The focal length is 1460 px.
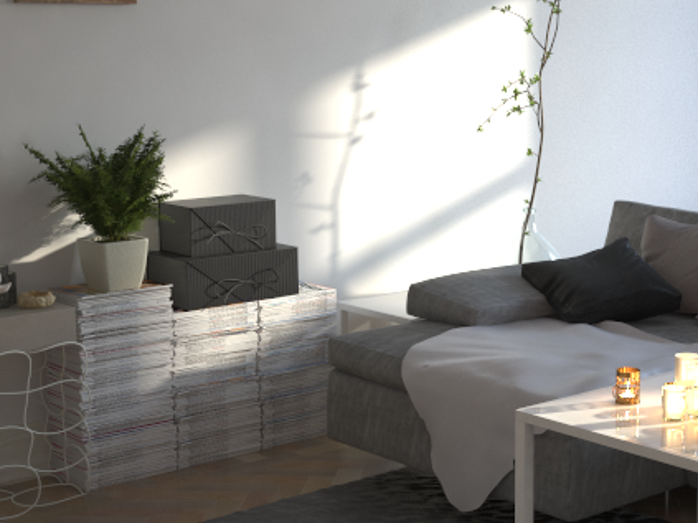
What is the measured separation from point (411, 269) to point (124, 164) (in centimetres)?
140

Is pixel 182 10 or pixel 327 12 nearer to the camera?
pixel 182 10

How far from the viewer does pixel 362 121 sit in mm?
5296

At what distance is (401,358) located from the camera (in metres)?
4.36

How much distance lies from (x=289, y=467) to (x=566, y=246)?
1.86 meters

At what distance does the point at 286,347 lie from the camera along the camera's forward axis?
491 cm

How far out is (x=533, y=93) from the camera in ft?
19.0

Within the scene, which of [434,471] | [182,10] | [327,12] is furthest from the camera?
[327,12]

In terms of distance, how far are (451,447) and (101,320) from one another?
44.4 inches

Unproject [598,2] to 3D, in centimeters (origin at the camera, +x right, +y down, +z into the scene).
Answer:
(102, -107, 595)

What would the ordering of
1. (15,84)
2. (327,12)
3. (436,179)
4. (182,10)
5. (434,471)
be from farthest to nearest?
1. (436,179)
2. (327,12)
3. (182,10)
4. (15,84)
5. (434,471)

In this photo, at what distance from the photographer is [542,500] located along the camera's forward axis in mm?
3898

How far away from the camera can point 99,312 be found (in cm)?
446

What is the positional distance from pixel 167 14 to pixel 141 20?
0.10m

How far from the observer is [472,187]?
566 centimetres

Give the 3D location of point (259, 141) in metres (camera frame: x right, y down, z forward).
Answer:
(-0.30, -0.41, 5.04)

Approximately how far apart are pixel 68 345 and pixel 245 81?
1.09 metres

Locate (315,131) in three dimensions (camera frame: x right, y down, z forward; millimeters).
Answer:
(-112, -457, 5178)

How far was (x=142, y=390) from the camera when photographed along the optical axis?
4.59 metres

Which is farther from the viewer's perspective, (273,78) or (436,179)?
(436,179)

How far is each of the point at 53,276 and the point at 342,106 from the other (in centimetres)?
121

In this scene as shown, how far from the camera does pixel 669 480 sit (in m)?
4.06
